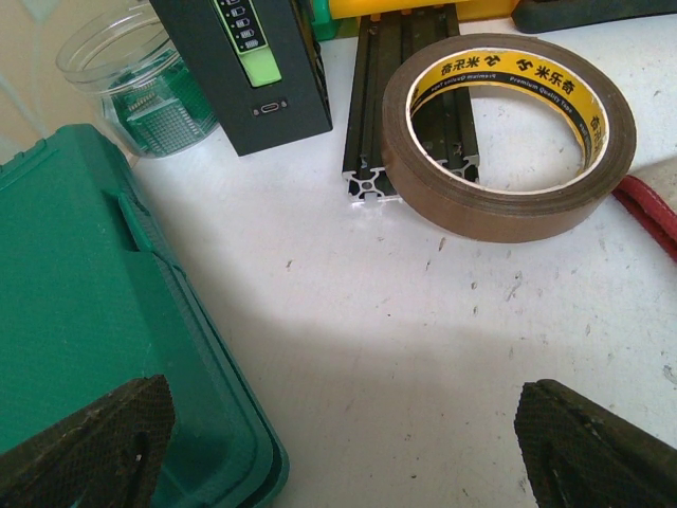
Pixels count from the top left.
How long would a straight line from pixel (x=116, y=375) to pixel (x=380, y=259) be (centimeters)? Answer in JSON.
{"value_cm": 10.5}
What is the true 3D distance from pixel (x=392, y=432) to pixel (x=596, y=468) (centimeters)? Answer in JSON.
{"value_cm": 7.7}
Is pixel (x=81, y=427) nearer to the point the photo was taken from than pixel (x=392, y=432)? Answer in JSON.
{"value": true}
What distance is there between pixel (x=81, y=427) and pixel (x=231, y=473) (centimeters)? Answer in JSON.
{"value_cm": 4.8}
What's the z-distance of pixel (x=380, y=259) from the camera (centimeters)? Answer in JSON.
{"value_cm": 17.7}
